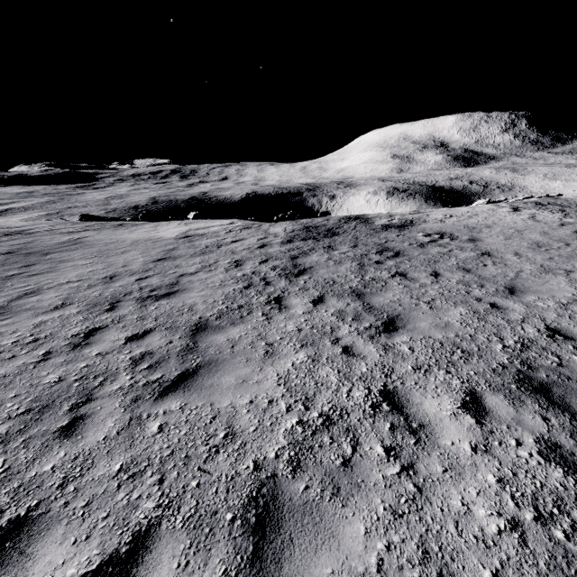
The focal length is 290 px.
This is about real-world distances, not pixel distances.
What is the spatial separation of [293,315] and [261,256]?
5410 millimetres

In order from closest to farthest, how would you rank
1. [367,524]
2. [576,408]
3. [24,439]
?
[367,524] → [24,439] → [576,408]

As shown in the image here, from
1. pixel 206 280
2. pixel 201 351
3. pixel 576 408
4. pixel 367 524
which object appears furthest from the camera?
pixel 206 280

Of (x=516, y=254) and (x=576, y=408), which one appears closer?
(x=576, y=408)

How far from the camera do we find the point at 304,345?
17.8 ft

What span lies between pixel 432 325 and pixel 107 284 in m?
9.00

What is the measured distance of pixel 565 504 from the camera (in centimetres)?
259

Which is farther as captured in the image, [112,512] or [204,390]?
[204,390]

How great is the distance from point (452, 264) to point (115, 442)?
1013 cm

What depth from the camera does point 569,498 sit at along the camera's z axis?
2.64 metres

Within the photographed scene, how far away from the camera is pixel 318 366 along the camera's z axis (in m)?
4.78

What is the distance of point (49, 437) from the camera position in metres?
3.43

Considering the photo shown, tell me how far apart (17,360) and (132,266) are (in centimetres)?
608

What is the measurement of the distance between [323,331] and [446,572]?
399 cm

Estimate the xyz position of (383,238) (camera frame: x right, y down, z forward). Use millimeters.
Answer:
(4474, -2354, 13570)

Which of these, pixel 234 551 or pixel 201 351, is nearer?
pixel 234 551

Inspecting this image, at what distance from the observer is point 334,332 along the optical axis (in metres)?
5.89

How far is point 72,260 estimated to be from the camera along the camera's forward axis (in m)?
11.9

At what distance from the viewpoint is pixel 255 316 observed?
6.66 m

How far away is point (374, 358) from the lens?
4.93 metres

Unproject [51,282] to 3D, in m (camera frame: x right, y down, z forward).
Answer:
(-7.43, -0.18, 9.06)

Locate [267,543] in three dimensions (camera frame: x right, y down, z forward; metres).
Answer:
(-0.17, 2.10, 2.38)

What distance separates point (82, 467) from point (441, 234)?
49.2 feet
